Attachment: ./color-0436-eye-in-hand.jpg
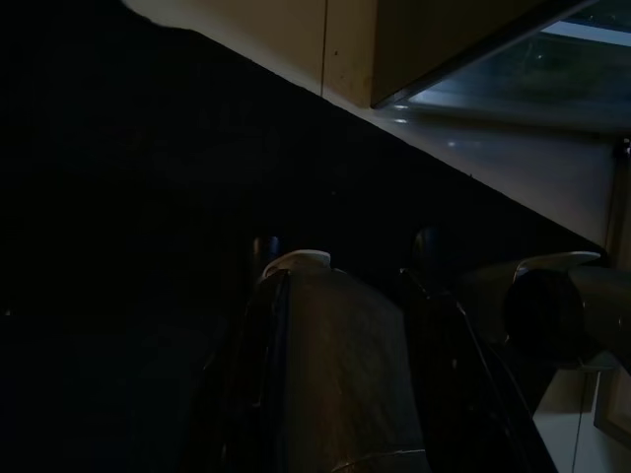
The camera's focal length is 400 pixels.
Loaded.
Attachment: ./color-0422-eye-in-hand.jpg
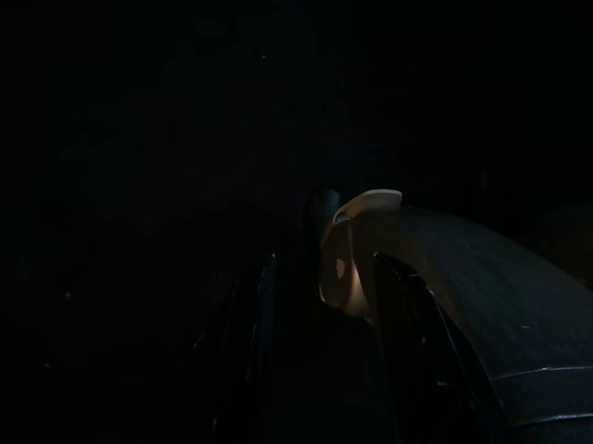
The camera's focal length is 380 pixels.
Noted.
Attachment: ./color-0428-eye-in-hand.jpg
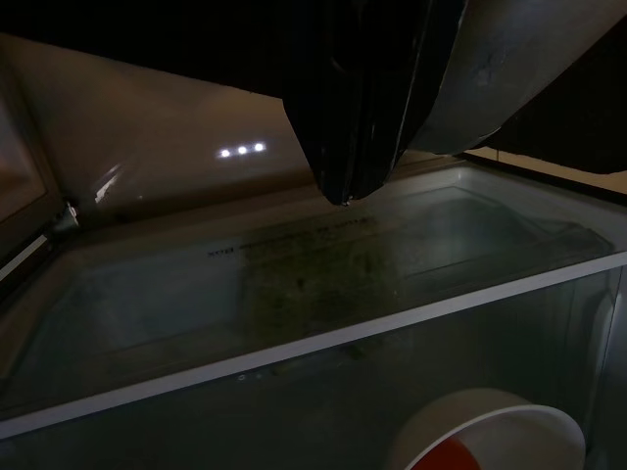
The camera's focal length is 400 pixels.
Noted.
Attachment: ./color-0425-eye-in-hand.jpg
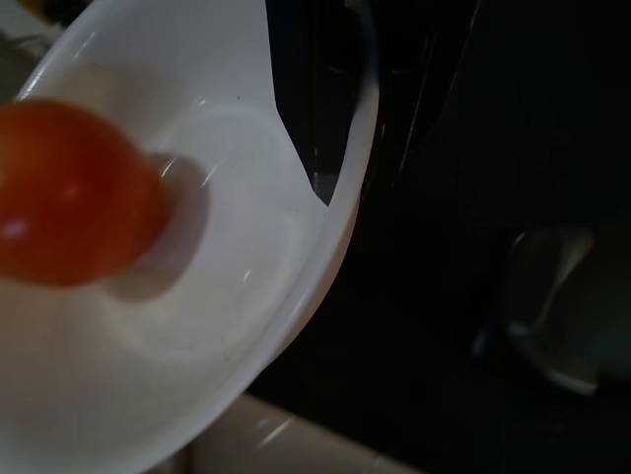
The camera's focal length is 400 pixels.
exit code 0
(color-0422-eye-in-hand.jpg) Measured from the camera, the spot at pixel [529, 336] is 0.120 meters away.
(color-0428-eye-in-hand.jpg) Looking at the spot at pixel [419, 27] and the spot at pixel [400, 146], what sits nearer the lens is the spot at pixel [419, 27].
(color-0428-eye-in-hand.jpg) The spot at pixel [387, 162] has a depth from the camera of 0.086 meters.
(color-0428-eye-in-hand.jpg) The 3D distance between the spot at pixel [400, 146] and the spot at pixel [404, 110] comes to 0.011 meters.
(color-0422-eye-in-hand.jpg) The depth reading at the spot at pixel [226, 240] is 0.652 meters.
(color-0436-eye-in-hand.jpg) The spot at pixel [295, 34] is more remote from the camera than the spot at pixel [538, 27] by 0.319 meters.
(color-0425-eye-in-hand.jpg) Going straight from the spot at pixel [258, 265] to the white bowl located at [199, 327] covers 0.030 meters.
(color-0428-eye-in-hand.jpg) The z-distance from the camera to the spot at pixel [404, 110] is 0.072 meters.
